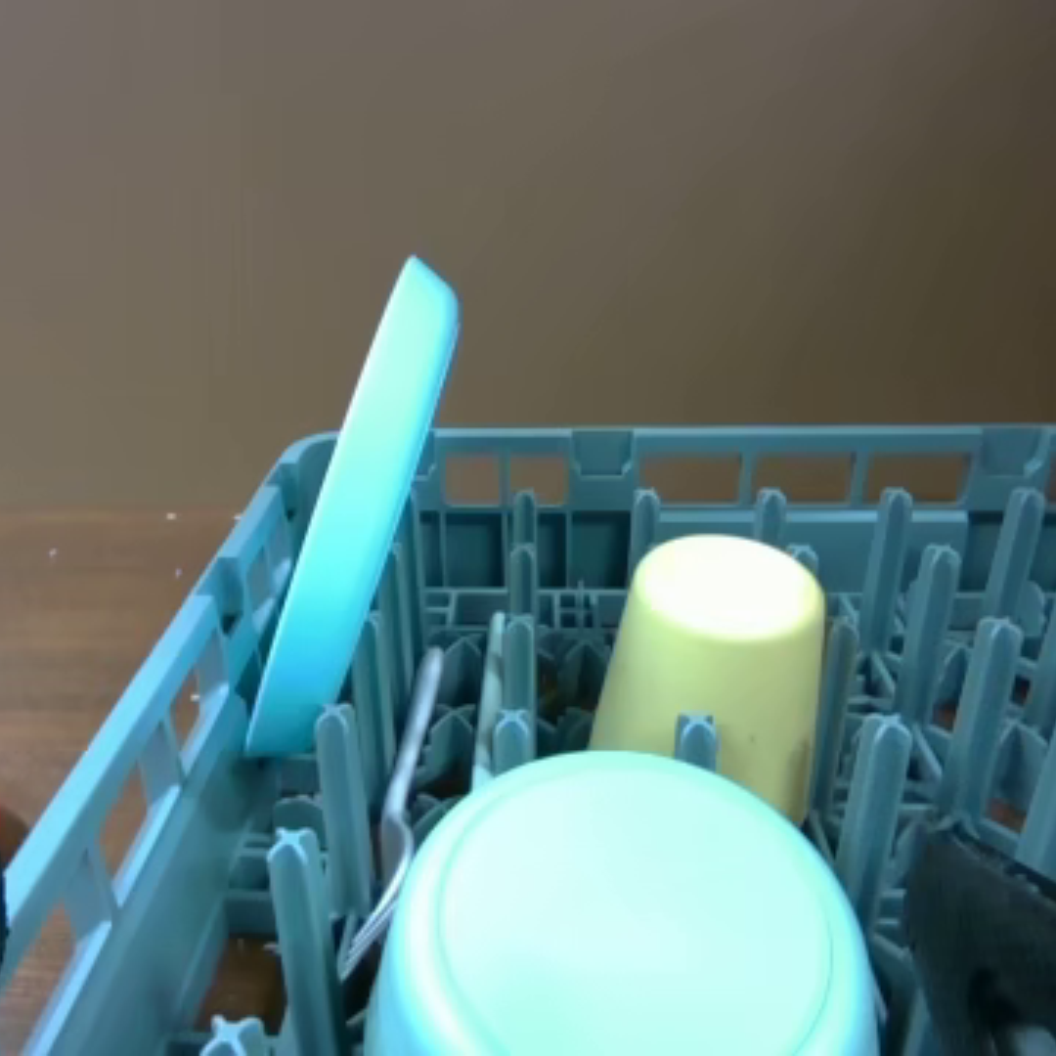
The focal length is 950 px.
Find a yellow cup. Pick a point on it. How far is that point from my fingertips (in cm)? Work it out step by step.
Where the fingertips would meet: at (452, 874), depth ~ 9.5 cm
Yellow cup: at (720, 620), depth ~ 27.4 cm
Forward = object depth - fingertip depth = 27.4 - 9.5 = 17.9 cm
Right of the fingertips ~ 7.7 cm
Down from the fingertips ~ -0.7 cm
Distance = sqrt(forward**2 + right**2 + down**2) = sqrt(17.9**2 + 7.7**2 + (-0.7)**2) = 19.5 cm
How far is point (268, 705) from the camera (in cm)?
27.5
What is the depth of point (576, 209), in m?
0.551
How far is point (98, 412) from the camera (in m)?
0.625
